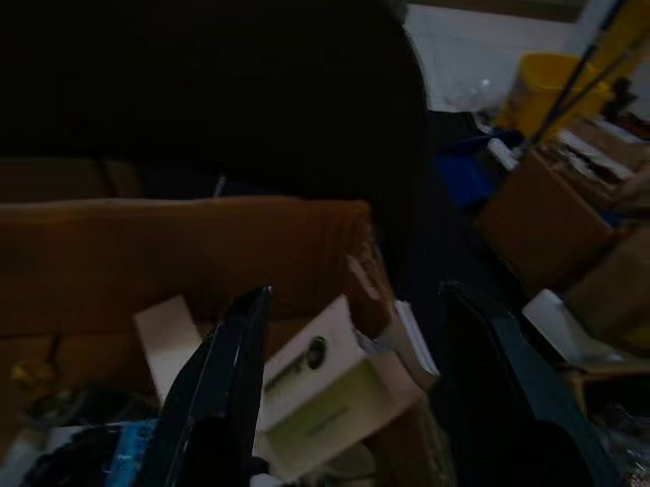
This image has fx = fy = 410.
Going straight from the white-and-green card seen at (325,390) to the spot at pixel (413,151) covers 7.3 inches.
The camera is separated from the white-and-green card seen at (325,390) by 10.4 inches.
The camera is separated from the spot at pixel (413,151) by 12.5 inches.
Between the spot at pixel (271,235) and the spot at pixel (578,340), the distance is 28.7 inches.
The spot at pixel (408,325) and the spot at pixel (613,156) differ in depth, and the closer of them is the spot at pixel (408,325).
